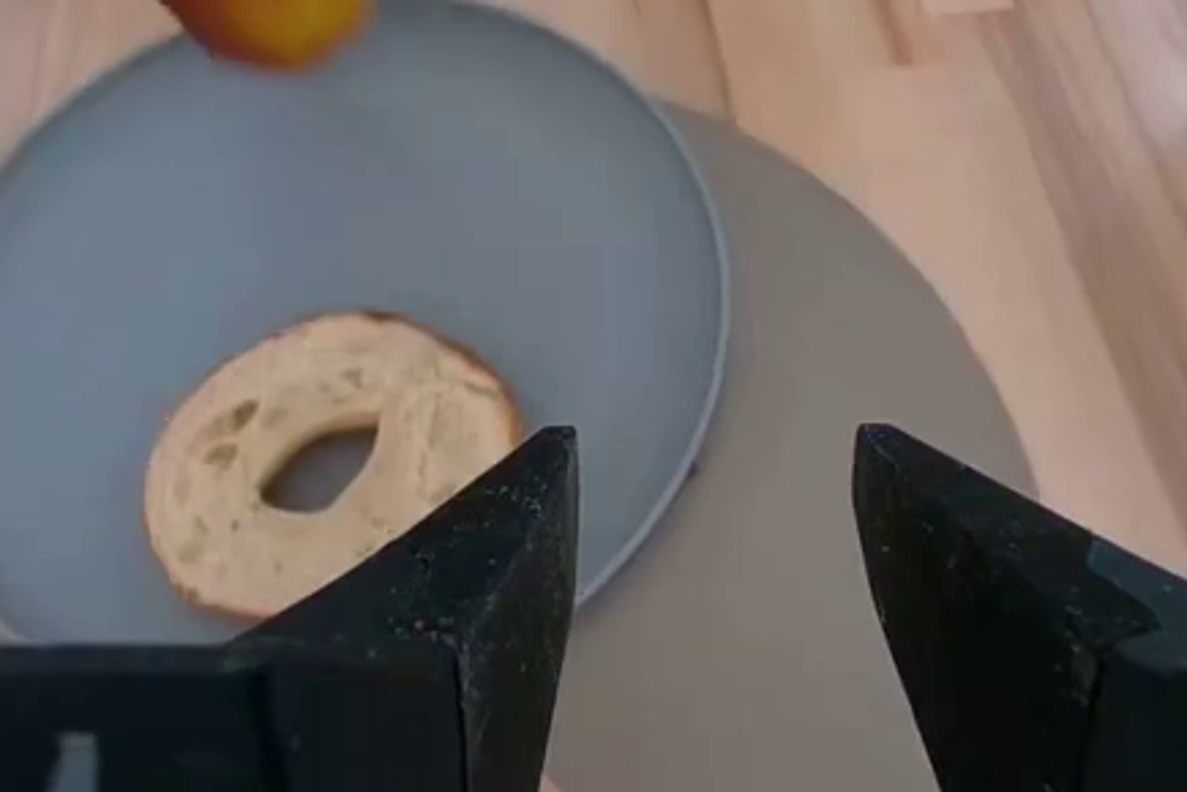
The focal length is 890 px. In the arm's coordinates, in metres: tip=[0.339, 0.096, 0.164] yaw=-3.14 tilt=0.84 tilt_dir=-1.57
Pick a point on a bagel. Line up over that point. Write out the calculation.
Bagel: at (350, 372)
Where the gripper would land: (675, 639)
Error right in the picture: about -0.100 m
Error up in the picture: about 0.074 m
Picture right, in the arm's axes = (cos(yaw), sin(yaw)) = (cos(-3.14), sin(-3.14)) = (-1.000, -0.002)
Picture up, in the arm's axes = (-sin(yaw), cos(yaw)) = (0.002, -1.000)
Move = error right * picture right + error up * picture up = -0.100 * (-1.000, -0.002) + 0.074 * (0.002, -1.000) = (0.100, -0.074) m
Goal = tip + move = (0.339, 0.096) + (0.100, -0.074) = (0.439, 0.022) m
Length of the move = sqrt(0.100^2 + (-0.074)^2) = 0.124 m
Lined up before moving (within 0.02 m)? 0.124 >= 0.02, so no
